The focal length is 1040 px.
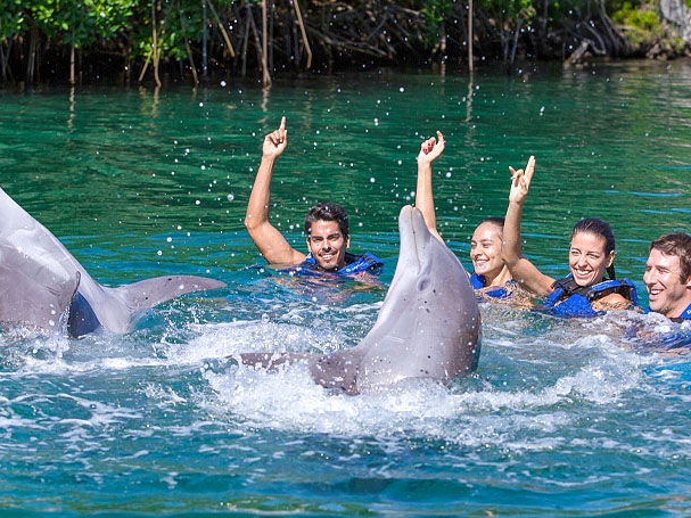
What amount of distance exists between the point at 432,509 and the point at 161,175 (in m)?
8.93

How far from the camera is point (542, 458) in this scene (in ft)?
15.2

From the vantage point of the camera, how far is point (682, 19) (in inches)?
1274

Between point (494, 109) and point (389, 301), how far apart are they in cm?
1406

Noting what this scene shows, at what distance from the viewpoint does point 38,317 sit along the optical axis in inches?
238

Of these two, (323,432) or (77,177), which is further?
(77,177)

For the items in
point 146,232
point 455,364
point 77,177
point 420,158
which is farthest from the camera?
point 77,177

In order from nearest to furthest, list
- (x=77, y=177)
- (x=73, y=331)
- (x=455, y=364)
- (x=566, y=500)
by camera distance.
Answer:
(x=566, y=500) < (x=455, y=364) < (x=73, y=331) < (x=77, y=177)

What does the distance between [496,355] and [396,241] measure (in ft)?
11.6

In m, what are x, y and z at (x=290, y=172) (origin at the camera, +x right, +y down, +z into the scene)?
(-0.67, -1.07, 12.81)

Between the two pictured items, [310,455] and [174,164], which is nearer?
[310,455]

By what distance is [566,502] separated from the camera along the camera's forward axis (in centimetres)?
423

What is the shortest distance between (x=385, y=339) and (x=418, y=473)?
878 mm

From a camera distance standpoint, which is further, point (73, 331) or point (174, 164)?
point (174, 164)

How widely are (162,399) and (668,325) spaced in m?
3.28

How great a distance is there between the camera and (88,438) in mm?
4807

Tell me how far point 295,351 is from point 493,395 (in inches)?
60.6

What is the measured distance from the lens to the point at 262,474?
175 inches

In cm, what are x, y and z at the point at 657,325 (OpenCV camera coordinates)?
(201, 43, 664)

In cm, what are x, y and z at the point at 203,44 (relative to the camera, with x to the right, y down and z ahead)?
(-330, -496, 2415)

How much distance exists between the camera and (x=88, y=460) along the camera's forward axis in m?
4.59

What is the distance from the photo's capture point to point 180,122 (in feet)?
54.9

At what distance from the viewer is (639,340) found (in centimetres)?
653
